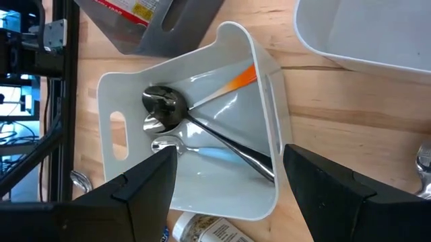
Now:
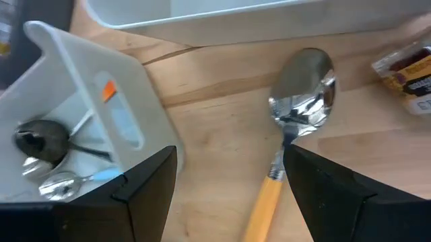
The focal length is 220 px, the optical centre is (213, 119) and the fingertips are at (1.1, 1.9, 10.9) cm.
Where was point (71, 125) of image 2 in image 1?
[192, 99]
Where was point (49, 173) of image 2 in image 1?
[163, 133]
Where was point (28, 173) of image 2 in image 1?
[147, 128]
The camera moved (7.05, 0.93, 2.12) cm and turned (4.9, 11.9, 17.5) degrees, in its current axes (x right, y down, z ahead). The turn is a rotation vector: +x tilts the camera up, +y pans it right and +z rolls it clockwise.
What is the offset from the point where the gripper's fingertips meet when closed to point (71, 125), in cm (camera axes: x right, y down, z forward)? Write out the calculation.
In image 1: (192, 99)
Lens distortion: small
Without the rotation = (192, 99) rotated by (-4.9, -11.9, -17.5) degrees = (143, 132)
Parallax in x = 143 - 71 = 72 px
Pixels from centre = 143 - 213 = -70 px
Depth = (focal length · move right - pixels from centre · move ahead) / parallax = (220 · 7.05 - (-70) · 2.12) / 72 = (1551 - (-148.4)) / 72 = 1699.4 / 72 = 23.6 cm
Right of the camera ≈ -15.5 cm
Down from the camera ≈ 0.7 cm
Offset = (right, down, depth) - fingertips = (-15.5, 0.7, 23.6) - (1.1, 1.9, 10.9) = (-16.6, -1.2, 12.7) cm
Between the fingers? no
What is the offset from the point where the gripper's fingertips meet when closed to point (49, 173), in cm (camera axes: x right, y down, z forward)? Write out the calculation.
In image 1: (163, 133)
Lens distortion: small
Without the rotation = (163, 133) rotated by (-4.9, -11.9, -17.5) degrees = (122, 176)
Parallax in x = 122 - 49 = 73 px
Pixels from centre = 122 - 213 = -91 px
Depth = (focal length · move right - pixels from centre · move ahead) / parallax = (220 · 7.05 - (-91) · 2.12) / 73 = (1551 - (-192.92)) / 73 = 1743.92 / 73 = 23.9 cm
Right of the camera ≈ -18.2 cm
Down from the camera ≈ 6.0 cm
Offset = (right, down, depth) - fingertips = (-18.2, 6.0, 23.9) - (1.1, 1.9, 10.9) = (-19.3, 4.1, 13.0) cm
Between the fingers? no
